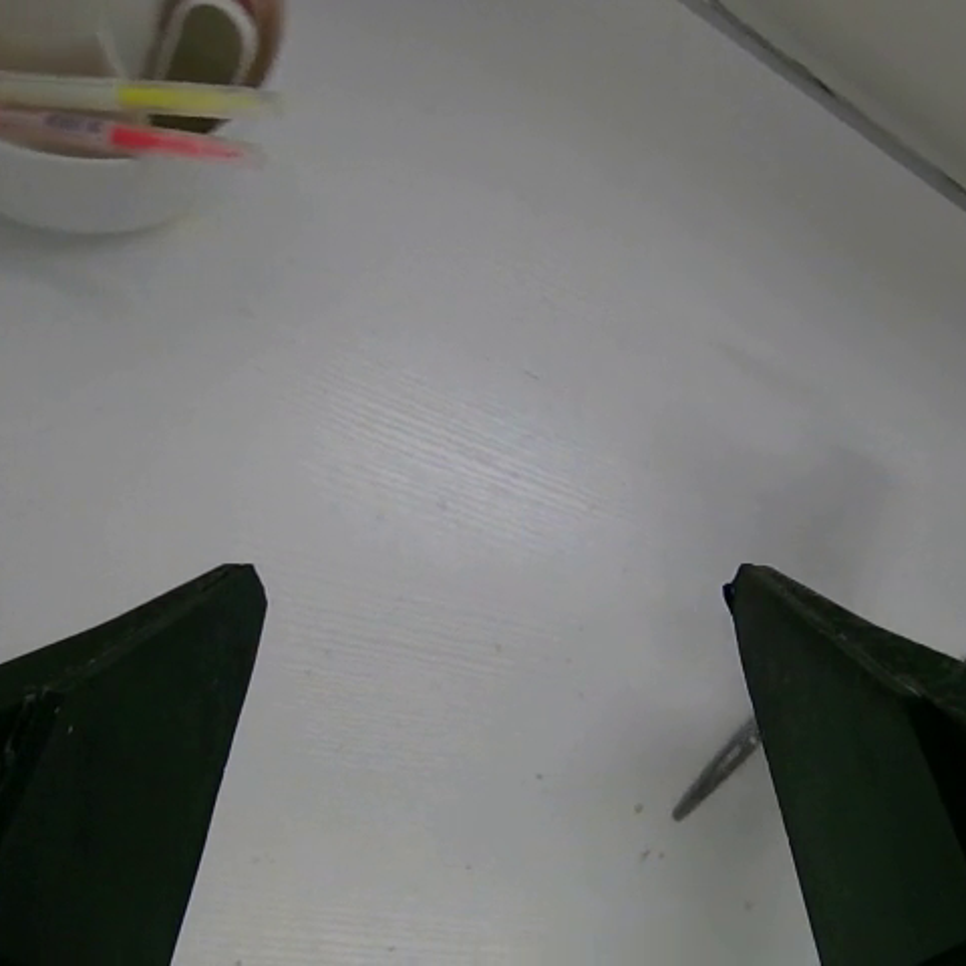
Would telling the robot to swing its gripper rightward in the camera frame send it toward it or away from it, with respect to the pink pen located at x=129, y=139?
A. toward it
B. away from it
B.

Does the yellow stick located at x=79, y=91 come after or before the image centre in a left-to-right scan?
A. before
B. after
A.

